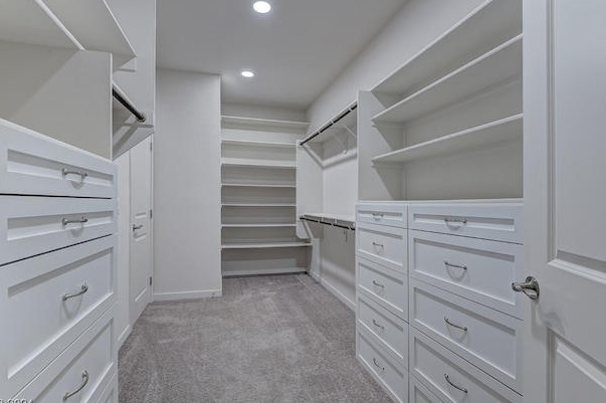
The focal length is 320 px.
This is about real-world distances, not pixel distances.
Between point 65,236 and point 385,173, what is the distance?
1.97 m

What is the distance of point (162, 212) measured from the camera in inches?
139

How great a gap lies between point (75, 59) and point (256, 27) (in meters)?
1.87

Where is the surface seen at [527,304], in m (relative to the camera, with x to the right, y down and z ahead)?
(0.54, 0.25, 0.77)

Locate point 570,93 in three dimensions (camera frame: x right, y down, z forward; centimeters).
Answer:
(52, -21, 63)

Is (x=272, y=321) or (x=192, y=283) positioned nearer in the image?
(x=272, y=321)

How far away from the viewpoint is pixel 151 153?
3.37 m

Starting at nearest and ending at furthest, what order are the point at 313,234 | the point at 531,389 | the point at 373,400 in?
the point at 531,389 → the point at 373,400 → the point at 313,234

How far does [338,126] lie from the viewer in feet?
11.1

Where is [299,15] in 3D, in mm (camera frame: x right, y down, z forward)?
(-25, -1506, 2559)

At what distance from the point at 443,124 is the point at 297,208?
8.04 ft

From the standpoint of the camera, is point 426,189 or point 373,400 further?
point 426,189

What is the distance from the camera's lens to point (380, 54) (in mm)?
2776

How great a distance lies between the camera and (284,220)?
15.6ft

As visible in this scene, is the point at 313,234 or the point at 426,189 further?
the point at 313,234

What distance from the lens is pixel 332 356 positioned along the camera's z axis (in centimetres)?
227

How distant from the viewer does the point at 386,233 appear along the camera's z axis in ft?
6.19

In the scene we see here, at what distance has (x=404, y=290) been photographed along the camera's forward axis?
1.70 meters

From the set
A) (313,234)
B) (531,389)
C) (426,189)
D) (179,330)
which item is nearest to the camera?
(531,389)

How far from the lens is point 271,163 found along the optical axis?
15.2 ft

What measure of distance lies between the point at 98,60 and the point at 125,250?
5.53 ft

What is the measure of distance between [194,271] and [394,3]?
10.7ft

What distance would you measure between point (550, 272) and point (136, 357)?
8.20ft
